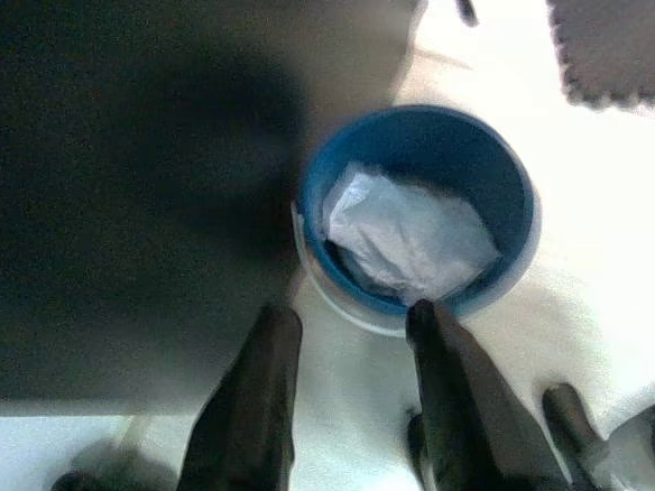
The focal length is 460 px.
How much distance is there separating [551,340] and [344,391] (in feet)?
1.063

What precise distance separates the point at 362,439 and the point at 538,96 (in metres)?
0.675

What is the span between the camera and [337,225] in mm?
632

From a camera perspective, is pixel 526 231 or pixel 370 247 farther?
pixel 370 247

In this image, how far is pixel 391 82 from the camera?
866 mm

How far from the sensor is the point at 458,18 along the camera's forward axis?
0.914 meters

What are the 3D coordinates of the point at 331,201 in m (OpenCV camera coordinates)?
(0.006, -0.061, 0.634)

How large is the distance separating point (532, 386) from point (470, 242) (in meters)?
0.248

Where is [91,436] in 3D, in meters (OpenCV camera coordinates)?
(-0.335, 0.272, 0.644)

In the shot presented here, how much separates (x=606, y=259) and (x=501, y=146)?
0.316 meters

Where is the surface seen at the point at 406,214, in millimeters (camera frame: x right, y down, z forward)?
(110, -43, 641)

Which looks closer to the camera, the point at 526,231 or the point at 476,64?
the point at 526,231

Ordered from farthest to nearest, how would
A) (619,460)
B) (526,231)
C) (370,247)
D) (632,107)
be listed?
(632,107) → (370,247) → (526,231) → (619,460)

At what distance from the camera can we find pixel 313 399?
0.703 metres

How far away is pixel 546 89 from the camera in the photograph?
0.854 metres

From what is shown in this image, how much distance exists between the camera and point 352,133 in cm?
60.9

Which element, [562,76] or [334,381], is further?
[562,76]

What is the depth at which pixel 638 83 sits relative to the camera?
0.843 metres

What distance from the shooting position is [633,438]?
1.385ft

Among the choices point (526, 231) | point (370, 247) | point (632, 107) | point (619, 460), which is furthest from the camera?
point (632, 107)

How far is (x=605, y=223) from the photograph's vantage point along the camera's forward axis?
759 mm

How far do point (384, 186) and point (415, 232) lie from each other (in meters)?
0.079

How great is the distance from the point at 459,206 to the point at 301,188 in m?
0.230
